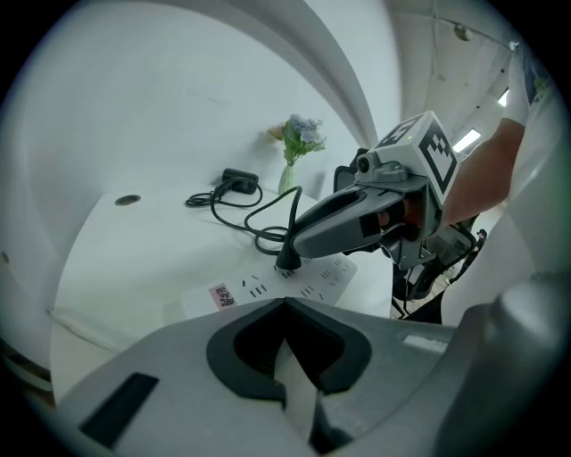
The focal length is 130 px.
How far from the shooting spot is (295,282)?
0.475 feet

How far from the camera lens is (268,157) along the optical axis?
1.912ft

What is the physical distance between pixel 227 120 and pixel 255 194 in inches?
11.31

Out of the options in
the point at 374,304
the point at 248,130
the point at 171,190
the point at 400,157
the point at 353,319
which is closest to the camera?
the point at 353,319

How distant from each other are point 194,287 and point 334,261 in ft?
0.64

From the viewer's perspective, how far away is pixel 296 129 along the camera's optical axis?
0.40m

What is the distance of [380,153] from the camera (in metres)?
0.12

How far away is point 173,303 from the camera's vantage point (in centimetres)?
10.8

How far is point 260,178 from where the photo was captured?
24.26 inches

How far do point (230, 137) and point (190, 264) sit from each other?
1.518ft

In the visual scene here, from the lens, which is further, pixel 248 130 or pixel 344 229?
pixel 248 130

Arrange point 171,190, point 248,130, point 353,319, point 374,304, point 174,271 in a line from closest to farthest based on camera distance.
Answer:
point 353,319, point 174,271, point 374,304, point 171,190, point 248,130

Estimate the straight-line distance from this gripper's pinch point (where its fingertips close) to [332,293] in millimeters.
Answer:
64

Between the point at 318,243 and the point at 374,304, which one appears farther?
the point at 374,304

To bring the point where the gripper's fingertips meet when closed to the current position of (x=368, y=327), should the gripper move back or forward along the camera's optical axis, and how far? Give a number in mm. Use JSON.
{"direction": "back", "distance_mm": 56}

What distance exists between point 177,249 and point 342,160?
138.6 cm

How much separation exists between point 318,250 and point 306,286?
5.6 cm

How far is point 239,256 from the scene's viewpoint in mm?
199

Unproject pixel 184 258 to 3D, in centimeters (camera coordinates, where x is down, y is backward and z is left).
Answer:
(4.3, -16.3, 14.3)

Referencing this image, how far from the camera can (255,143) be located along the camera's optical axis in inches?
19.57

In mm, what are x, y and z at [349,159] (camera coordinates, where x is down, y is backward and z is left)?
(-737, -1265, -684)

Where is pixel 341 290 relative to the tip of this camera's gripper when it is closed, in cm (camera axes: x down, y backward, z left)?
(2.4, -4.2, -6.2)

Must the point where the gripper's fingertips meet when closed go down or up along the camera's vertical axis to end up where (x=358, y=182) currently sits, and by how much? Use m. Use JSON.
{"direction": "up", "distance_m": 0.111}

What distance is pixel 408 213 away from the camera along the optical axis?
0.10 m

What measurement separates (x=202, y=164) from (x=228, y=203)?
8.38 inches

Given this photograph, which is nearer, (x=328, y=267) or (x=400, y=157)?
(x=400, y=157)

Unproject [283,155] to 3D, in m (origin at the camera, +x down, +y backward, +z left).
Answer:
(-0.371, -0.639, 0.009)
